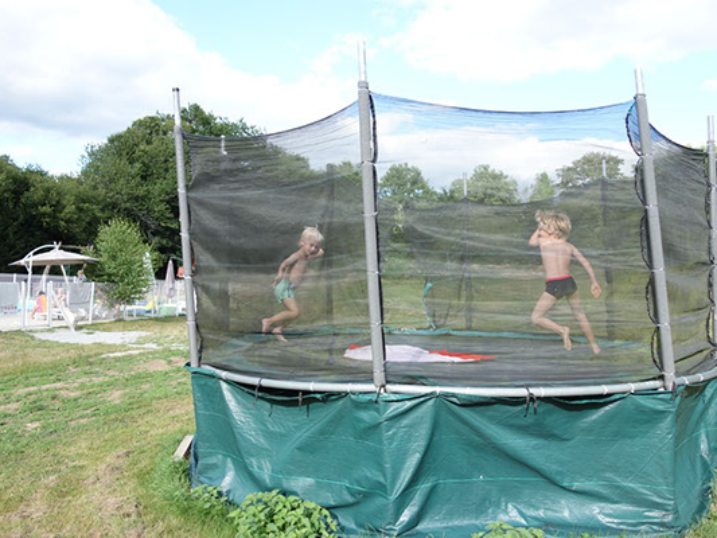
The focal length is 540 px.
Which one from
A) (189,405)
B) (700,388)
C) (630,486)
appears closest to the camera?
(630,486)

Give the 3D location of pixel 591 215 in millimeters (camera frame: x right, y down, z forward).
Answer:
(1187, -271, 2783)

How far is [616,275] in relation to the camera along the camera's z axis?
9.00ft

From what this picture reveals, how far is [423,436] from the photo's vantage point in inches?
101

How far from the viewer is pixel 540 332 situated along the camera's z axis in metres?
2.84

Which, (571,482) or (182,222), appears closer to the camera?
(571,482)

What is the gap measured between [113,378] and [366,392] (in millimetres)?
5789

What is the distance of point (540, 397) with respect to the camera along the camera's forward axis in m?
2.56

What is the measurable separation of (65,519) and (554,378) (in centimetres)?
274

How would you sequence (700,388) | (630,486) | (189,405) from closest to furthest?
(630,486), (700,388), (189,405)

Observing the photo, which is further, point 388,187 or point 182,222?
point 182,222

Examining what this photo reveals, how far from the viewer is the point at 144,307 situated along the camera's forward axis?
737 inches

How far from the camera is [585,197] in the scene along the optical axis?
2785mm

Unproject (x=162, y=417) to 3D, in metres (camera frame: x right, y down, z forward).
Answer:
(-1.86, 1.41, 5.14)

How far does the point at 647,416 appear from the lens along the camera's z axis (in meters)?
2.58

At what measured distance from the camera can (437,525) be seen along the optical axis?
2.58 metres

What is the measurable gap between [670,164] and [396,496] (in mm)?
2396

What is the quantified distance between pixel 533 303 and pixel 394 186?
3.02ft

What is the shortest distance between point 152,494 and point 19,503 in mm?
804

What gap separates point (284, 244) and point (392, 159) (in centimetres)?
74

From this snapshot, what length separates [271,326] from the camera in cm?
309

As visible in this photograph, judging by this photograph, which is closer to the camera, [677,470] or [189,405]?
[677,470]

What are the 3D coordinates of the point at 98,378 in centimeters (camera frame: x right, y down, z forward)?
(-352, 149, 735)
